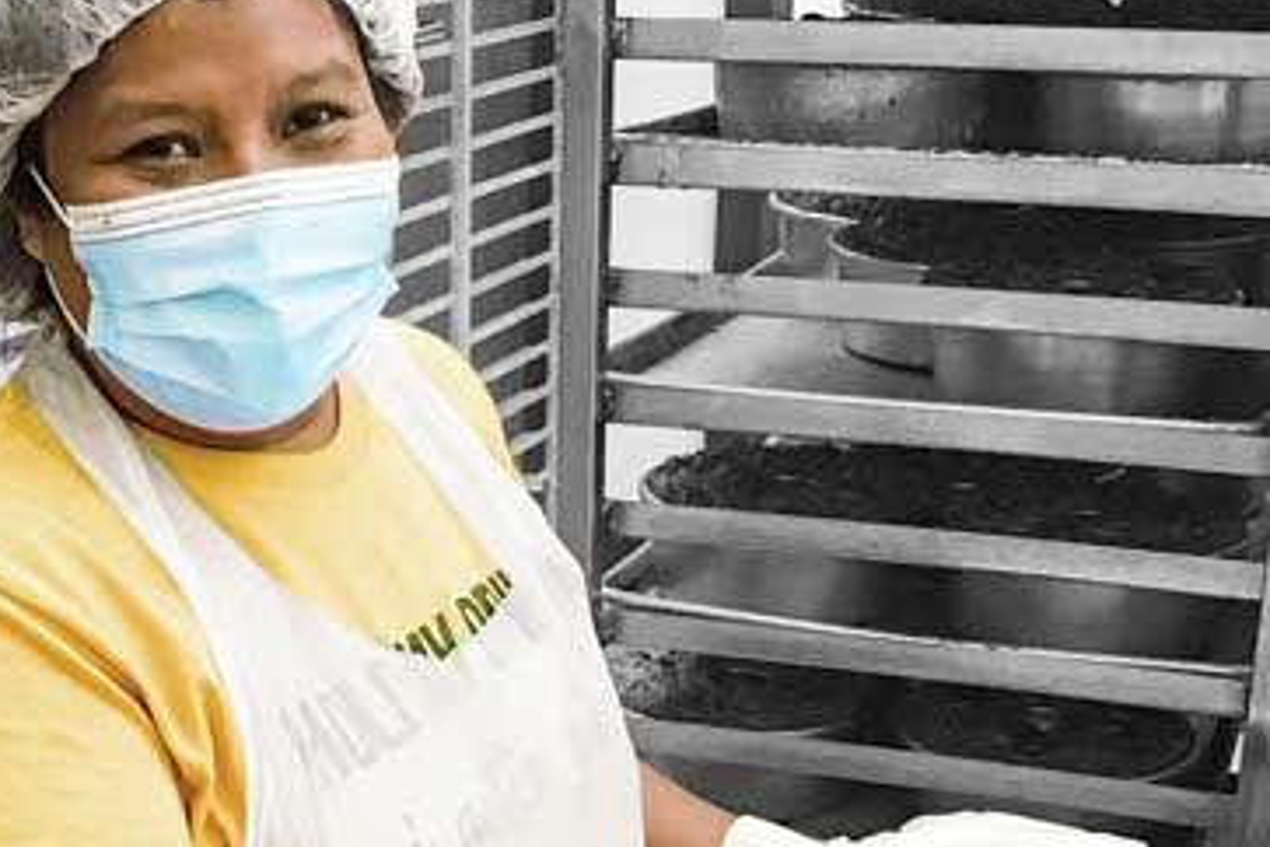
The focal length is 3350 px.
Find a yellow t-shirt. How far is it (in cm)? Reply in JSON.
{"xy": [61, 827], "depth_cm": 133.2}
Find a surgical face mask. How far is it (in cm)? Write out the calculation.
Position in the image: (239, 288)
Edge pixels: (82, 334), (393, 239)
Span in the image = √((393 − 82)² + (334 − 239)²) = 325 px
Physical span ≈ 14.5 cm
Distance = focal length × physical span / span in the image = 3350 × 14.5 / 325 = 149.5 cm
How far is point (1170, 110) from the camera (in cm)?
183.6
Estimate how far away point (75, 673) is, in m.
1.387
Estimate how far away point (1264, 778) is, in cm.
185.1
